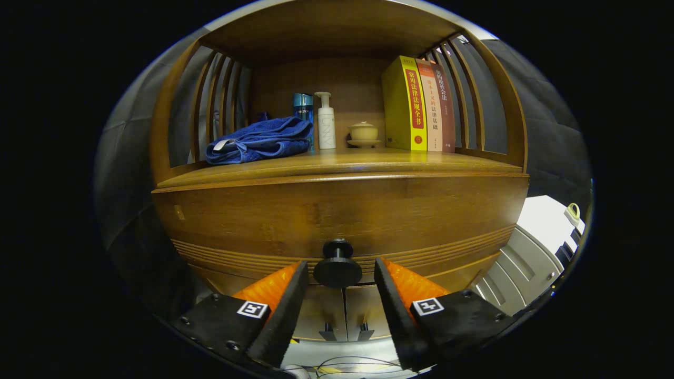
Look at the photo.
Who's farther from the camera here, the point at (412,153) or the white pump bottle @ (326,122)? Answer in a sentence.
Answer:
Of the point at (412,153) and the white pump bottle @ (326,122), the one farther from the camera is the white pump bottle @ (326,122).
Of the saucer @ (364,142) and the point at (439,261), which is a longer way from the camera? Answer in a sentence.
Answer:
Comparing how far the saucer @ (364,142) and the point at (439,261) are from the camera, the farther is the saucer @ (364,142).
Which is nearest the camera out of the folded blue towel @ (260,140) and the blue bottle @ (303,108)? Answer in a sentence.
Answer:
Weighing the folded blue towel @ (260,140) against the blue bottle @ (303,108) for camera distance, the nearer is the folded blue towel.
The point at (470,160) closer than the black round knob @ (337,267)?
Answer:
No
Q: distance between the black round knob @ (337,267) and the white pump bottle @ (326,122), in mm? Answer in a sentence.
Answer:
The white pump bottle @ (326,122) lies at a distance from the black round knob @ (337,267) of about 411mm.
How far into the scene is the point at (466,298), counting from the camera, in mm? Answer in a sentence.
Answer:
Measured from the camera, the point at (466,298) is 54mm away.
